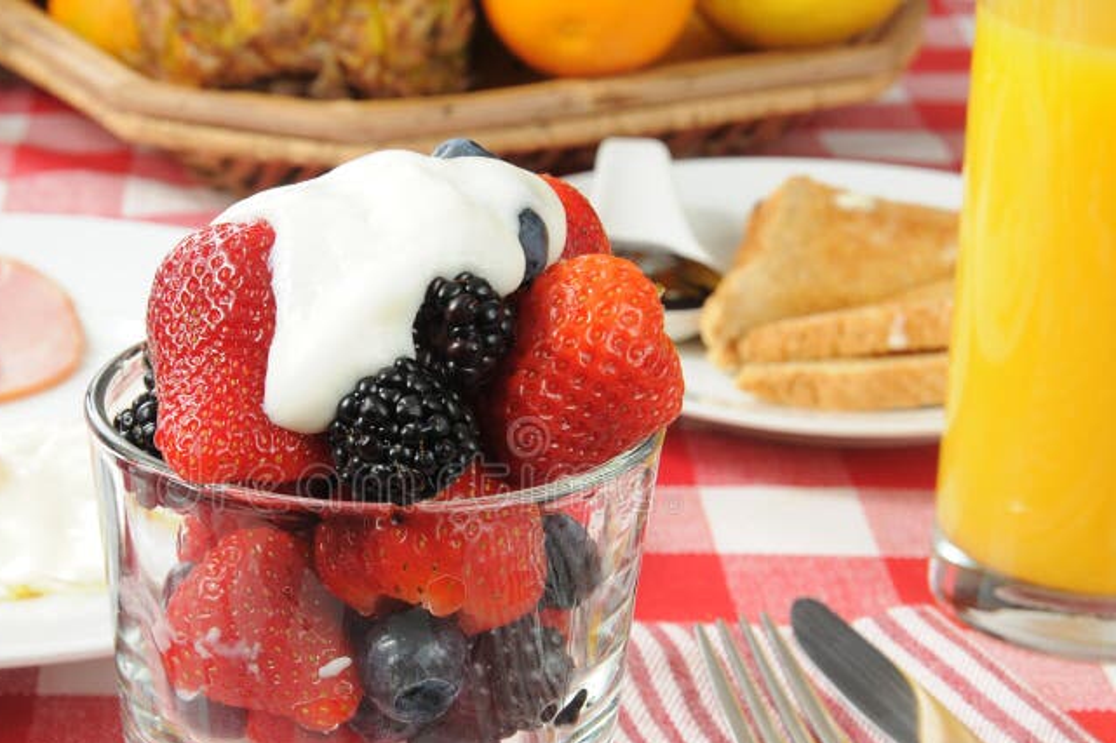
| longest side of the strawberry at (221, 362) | 45 mm |
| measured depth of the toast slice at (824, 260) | 725 mm |
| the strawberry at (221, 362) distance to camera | 455 mm |
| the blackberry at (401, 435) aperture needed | 23 mm |
